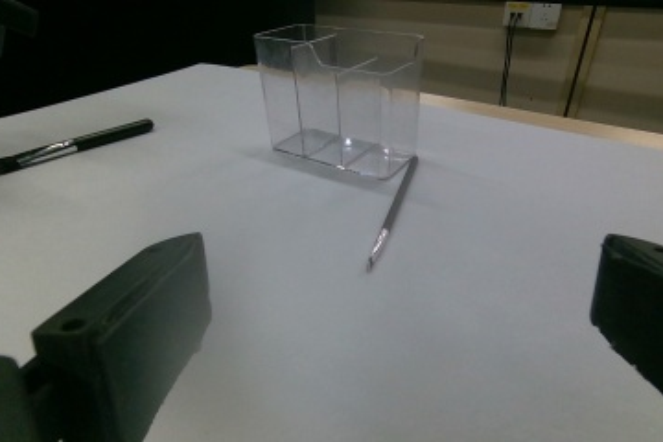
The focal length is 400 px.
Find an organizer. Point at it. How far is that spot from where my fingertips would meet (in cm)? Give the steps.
Where the fingertips would meet: at (395, 250), depth ≈ 11.2 cm
Organizer: at (341, 74), depth ≈ 28.9 cm
Forward = object depth - fingertip depth = 28.9 - 11.2 = 17.7 cm
Right of the fingertips ≈ -2.4 cm
Down from the fingertips ≈ -11.4 cm
Straight-line distance = √(forward² + right² + down²) = √(17.7² + (-2.4)² + (-11.4)²) = 21.2 cm
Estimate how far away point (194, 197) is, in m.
0.307
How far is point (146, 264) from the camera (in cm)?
7.5
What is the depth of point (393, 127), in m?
0.303
